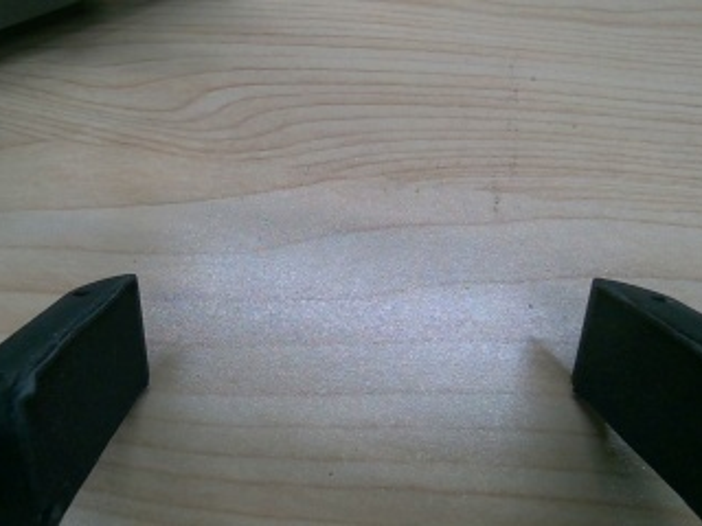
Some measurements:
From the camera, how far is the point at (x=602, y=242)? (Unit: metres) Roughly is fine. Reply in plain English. Roughly 0.12 m from the viewpoint.
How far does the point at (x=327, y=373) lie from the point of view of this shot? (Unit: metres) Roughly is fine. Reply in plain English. Maybe 0.11 m.
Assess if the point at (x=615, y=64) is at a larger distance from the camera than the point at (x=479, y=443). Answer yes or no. yes
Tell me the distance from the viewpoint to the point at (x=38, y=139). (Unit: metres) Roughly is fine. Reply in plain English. Its depth is about 0.13 m.
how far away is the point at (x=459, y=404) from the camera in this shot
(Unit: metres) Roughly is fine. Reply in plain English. I'd estimate 0.10 m.
